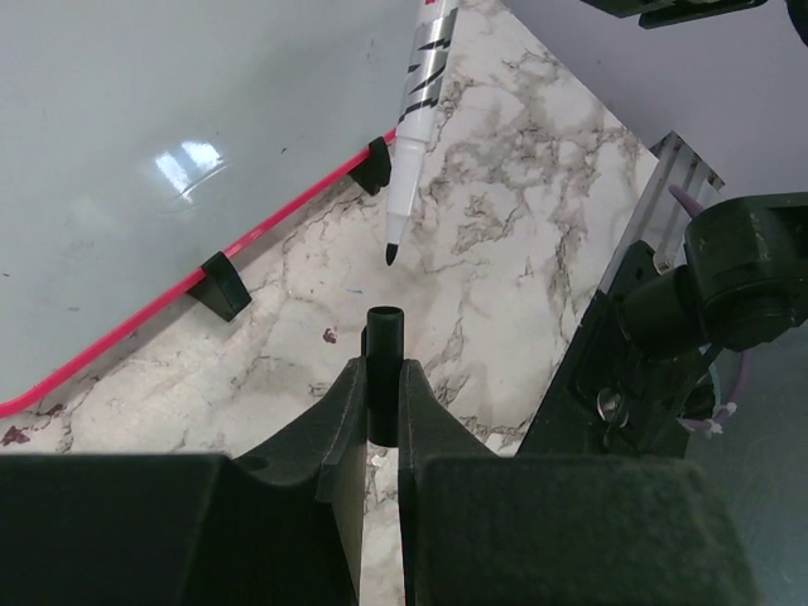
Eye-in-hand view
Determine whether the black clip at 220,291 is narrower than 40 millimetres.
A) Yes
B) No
A)

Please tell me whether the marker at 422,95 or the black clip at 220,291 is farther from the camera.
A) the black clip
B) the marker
A)

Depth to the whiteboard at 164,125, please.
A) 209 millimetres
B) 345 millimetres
A)

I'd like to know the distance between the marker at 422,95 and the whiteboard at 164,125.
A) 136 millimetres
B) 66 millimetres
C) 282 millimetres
A)

